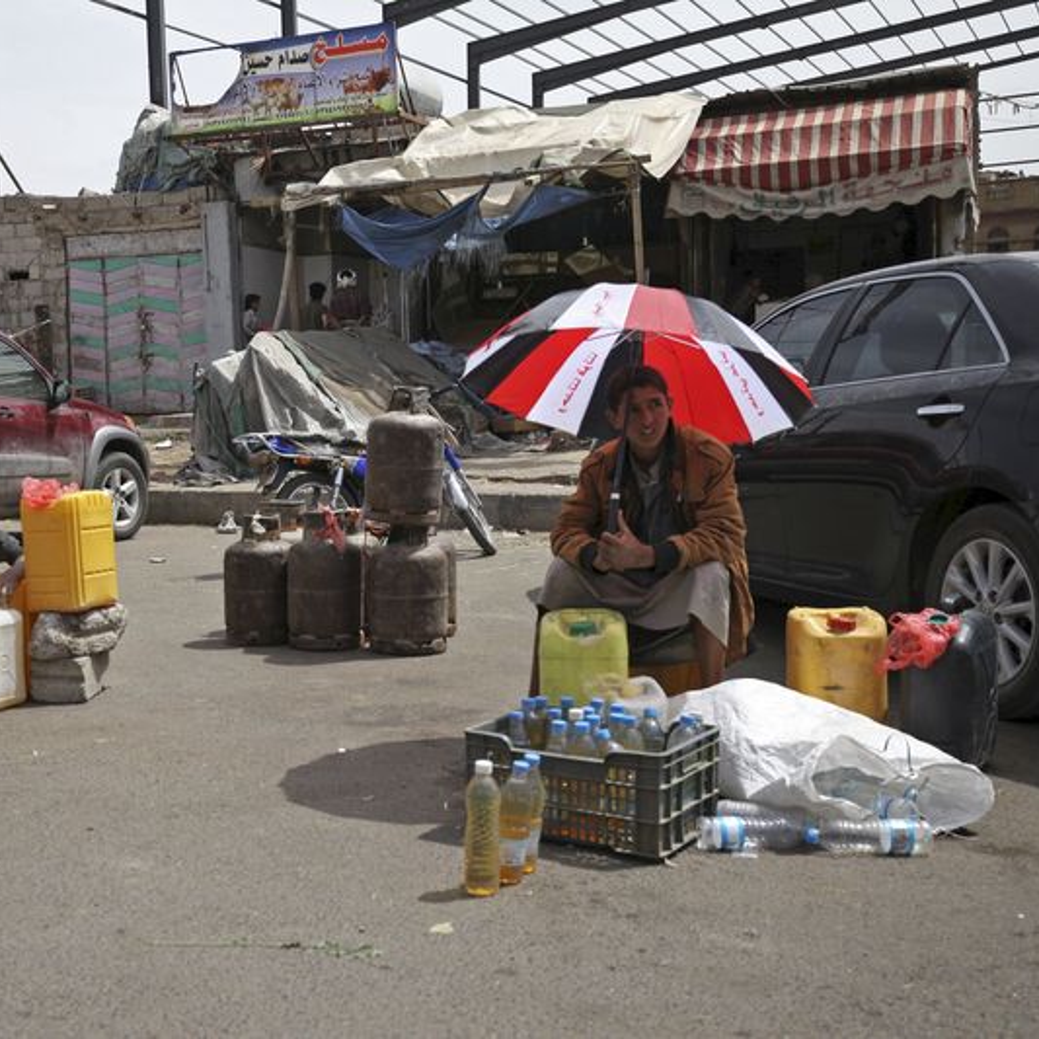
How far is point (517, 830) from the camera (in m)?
3.82
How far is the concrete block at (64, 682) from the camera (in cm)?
623.4
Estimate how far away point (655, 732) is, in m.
4.07
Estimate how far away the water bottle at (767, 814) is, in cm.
418.4
